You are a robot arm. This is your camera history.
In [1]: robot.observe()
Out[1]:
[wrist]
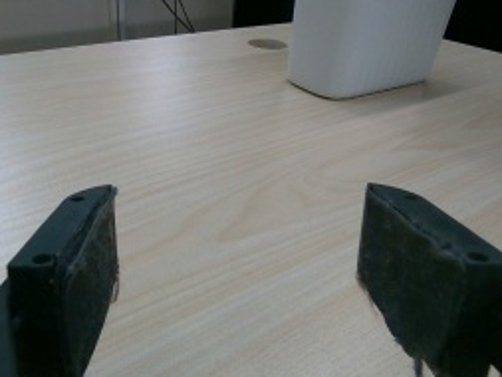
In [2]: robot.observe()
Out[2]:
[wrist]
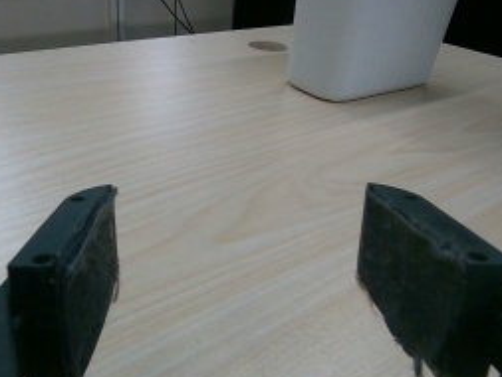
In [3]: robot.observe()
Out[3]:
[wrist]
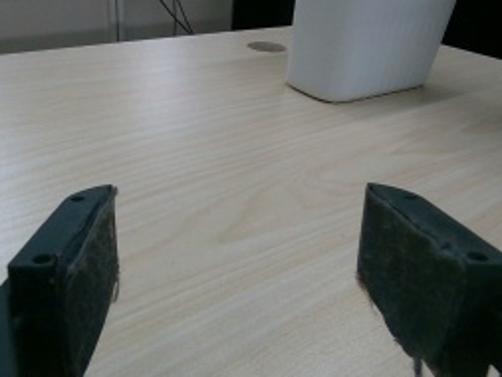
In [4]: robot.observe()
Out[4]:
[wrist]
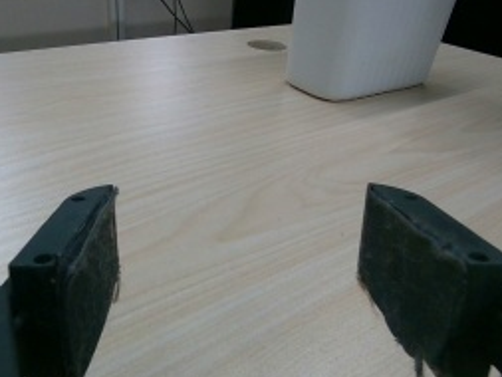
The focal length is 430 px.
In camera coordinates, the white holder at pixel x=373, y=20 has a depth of 342 millimetres.
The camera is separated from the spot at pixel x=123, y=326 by 154 millimetres.
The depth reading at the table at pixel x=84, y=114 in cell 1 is 305 millimetres.
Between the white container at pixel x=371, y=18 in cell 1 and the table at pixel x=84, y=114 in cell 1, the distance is 230 millimetres.
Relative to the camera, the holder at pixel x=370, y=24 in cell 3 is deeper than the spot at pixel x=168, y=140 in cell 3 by 55 millimetres.
